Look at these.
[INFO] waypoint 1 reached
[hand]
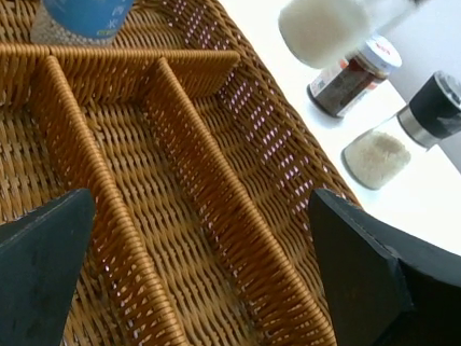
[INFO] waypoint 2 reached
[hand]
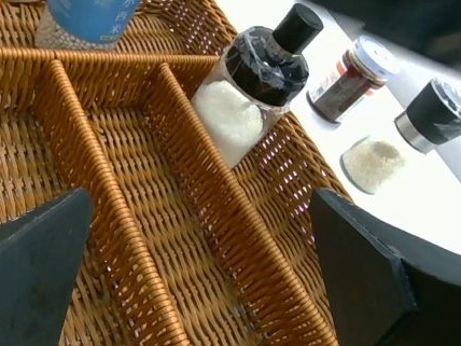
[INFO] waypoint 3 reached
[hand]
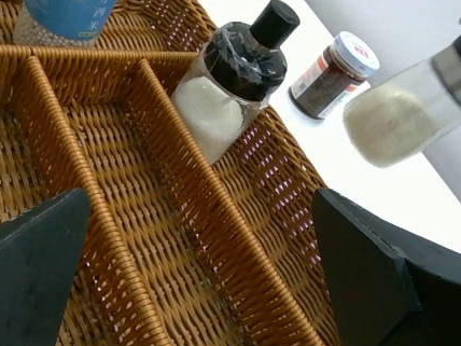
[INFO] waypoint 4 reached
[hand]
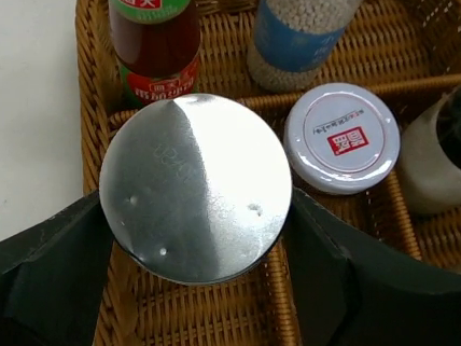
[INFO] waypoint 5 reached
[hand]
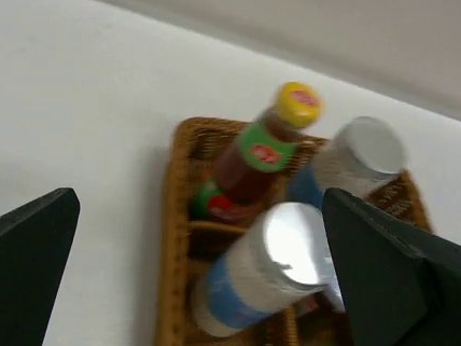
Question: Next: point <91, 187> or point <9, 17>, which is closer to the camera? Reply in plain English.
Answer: Between point <91, 187> and point <9, 17>, the lens is nearest to point <91, 187>.

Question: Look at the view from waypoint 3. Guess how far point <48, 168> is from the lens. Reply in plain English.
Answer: The depth of point <48, 168> is 9.9 in.

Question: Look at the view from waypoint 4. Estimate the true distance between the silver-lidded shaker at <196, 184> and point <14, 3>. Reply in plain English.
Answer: A straight line from the silver-lidded shaker at <196, 184> to point <14, 3> would be 12.9 in long.

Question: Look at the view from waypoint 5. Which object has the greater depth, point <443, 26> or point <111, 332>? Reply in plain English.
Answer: From the camera's viewpoint, the farther of point <443, 26> and point <111, 332> is point <443, 26>.

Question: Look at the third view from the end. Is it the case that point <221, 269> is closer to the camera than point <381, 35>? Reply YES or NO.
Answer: YES

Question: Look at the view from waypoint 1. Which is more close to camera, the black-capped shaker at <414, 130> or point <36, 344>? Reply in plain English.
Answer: From the camera's viewpoint, the closer of the black-capped shaker at <414, 130> and point <36, 344> is point <36, 344>.

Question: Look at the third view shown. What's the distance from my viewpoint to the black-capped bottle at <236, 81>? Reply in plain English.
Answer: The estimated depth of the black-capped bottle at <236, 81> from the camera is 10.9 in.

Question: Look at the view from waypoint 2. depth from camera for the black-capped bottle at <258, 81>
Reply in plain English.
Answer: The camera's distance to the black-capped bottle at <258, 81> comes out to 10.8 in.

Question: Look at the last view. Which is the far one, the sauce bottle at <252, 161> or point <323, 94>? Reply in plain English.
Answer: Depth comparison of the sauce bottle at <252, 161> and point <323, 94>: the farther is point <323, 94>.

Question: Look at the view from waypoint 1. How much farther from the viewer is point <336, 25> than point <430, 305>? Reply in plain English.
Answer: From the viewpoint, point <336, 25> is farther than point <430, 305> by approximately 7.9 in.

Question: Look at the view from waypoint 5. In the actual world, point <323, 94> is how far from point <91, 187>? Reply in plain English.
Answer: Measured in 3D, the distance from point <323, 94> to point <91, 187> is 14.9 in.

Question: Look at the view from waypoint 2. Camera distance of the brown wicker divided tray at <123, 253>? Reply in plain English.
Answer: The brown wicker divided tray at <123, 253> sits 8.7 in from the camera.

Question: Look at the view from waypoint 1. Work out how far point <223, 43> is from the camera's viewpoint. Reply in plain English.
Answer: The picture puts point <223, 43> at a depth of 14.9 in.

